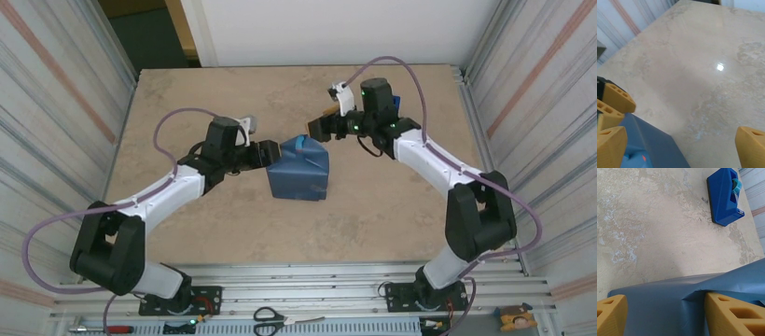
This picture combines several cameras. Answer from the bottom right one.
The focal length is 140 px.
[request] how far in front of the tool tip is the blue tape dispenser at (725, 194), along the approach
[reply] Close to 33.1 cm.
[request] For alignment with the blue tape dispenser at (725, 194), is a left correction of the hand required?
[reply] No
